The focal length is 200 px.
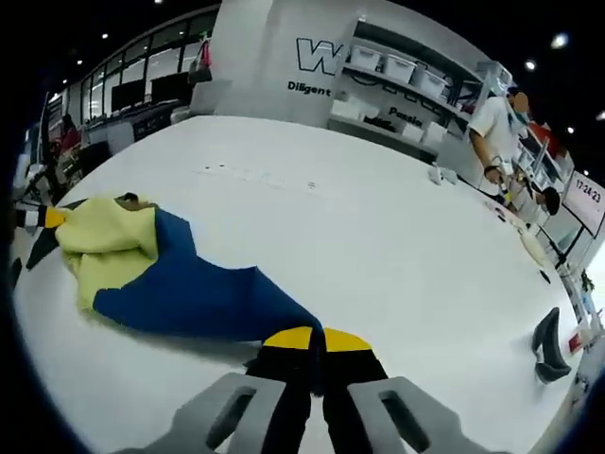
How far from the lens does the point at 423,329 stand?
0.20 m

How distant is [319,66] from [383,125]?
1.09m

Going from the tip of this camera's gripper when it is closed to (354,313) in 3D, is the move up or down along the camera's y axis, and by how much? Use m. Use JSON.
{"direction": "down", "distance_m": 0.028}

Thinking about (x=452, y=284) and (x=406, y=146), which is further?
(x=406, y=146)

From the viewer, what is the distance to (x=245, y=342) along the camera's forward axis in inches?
6.14

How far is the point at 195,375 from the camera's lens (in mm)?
119

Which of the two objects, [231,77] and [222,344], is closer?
[222,344]

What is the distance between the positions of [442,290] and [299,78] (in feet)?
8.47

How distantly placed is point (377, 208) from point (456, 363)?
304 millimetres

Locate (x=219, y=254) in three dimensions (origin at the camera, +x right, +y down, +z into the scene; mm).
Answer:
(-113, 22, 221)

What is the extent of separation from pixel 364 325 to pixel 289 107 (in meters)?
2.59

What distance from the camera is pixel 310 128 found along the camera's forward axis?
786mm

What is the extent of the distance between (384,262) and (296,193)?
0.19m

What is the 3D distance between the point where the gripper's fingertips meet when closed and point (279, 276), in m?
0.10

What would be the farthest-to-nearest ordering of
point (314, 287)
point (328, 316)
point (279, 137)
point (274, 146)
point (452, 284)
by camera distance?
1. point (279, 137)
2. point (274, 146)
3. point (452, 284)
4. point (314, 287)
5. point (328, 316)

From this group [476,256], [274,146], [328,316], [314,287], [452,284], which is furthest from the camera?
[274,146]

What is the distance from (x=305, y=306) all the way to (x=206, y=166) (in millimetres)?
362

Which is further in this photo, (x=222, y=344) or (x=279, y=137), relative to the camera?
(x=279, y=137)

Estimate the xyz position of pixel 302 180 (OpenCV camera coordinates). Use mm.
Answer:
(-23, -115, 393)

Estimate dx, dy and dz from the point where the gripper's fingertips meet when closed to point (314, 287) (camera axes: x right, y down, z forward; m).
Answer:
(-0.010, 0.001, 0.090)

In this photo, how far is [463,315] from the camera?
8.62 inches

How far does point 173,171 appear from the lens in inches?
13.30

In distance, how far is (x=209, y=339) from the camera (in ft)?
0.49

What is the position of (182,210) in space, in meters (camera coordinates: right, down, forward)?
(-0.203, -0.041, 0.261)

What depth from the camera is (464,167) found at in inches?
62.34

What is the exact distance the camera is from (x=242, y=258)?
0.740 ft

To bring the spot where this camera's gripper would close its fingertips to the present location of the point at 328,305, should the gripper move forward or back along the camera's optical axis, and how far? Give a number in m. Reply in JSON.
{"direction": "forward", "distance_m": 0.077}
